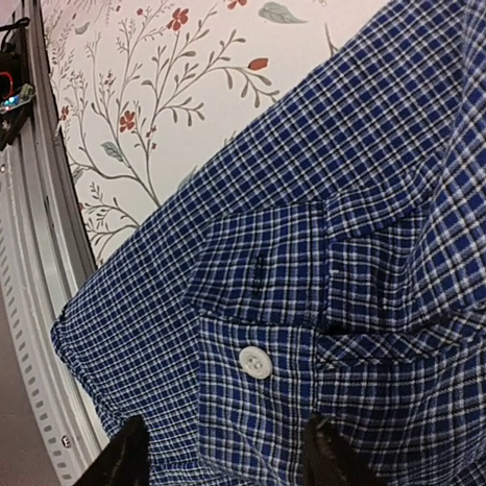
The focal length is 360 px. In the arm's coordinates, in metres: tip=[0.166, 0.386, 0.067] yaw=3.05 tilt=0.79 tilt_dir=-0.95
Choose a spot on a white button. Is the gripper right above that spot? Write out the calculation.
White button: at (254, 362)
Spot straight below the gripper: (260, 409)
Error right in the image ≈ -0.002 m
Error up in the image ≈ 0.017 m
Image right, in the arm's axes = (cos(yaw), sin(yaw)) = (cos(3.05), sin(3.05)) = (-0.996, 0.091)
Image up, in the arm's axes = (-sin(yaw), cos(yaw)) = (-0.091, -0.996)
Move = error right · image right + error up · image up = -0.002 · (-0.996, 0.091) + 0.017 · (-0.091, -0.996) = (0.000, -0.017) m
New position = tip + move = (0.166, 0.386) + (0.000, -0.017) = (0.166, 0.369) m
Distance to move = √(0.000² + (-0.017)²) = 0.017 m
Lined up (within 0.02 m)? 0.017 < 0.02, so yes
